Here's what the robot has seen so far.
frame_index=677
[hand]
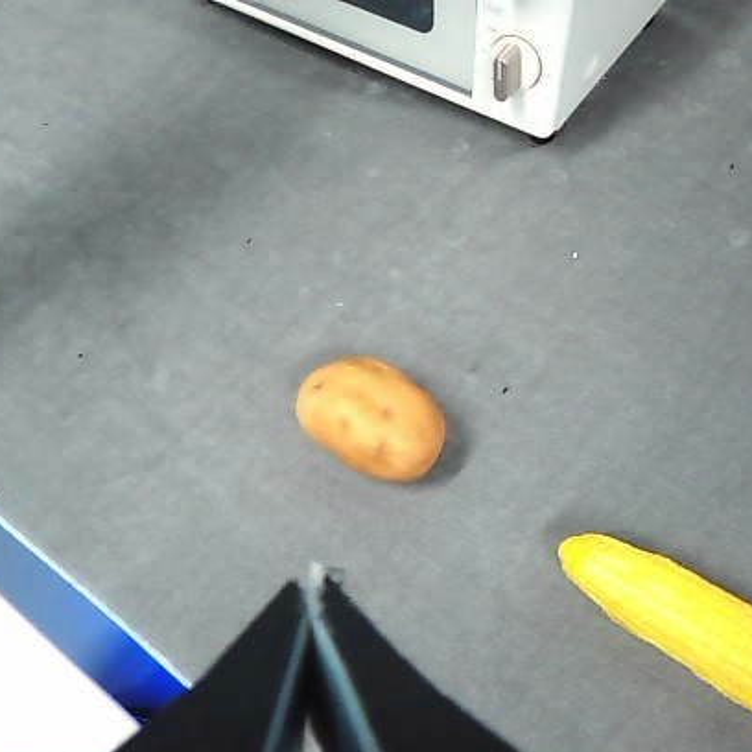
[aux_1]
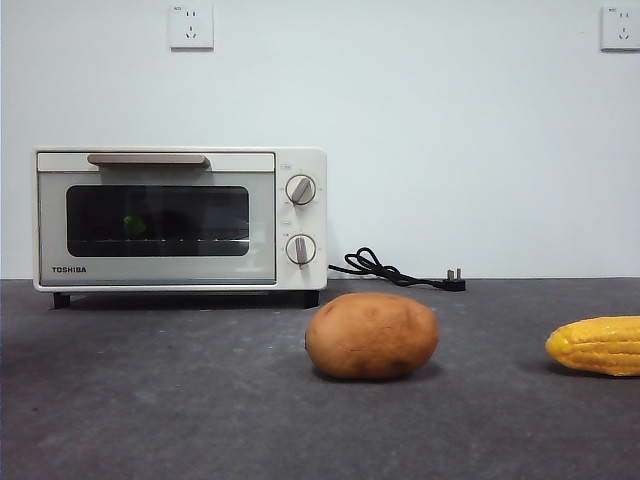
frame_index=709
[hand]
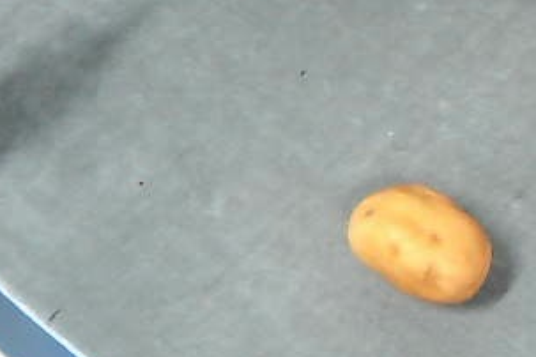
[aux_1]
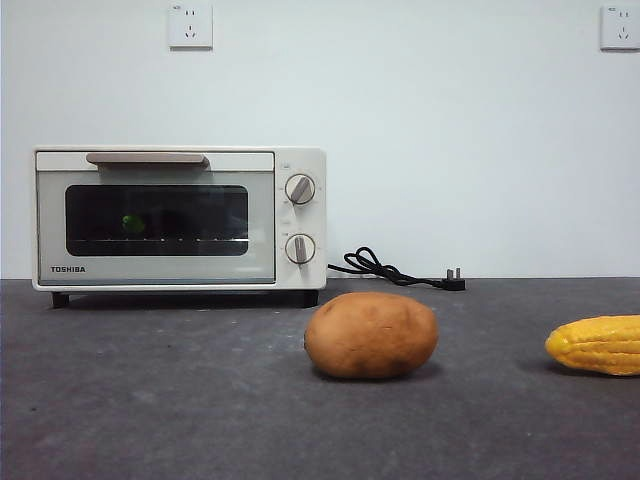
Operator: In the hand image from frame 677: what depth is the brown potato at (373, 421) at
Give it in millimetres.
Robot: 459 mm
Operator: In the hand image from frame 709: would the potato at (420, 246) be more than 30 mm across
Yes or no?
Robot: yes
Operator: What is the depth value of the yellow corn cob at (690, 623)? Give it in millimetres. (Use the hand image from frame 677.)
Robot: 401 mm
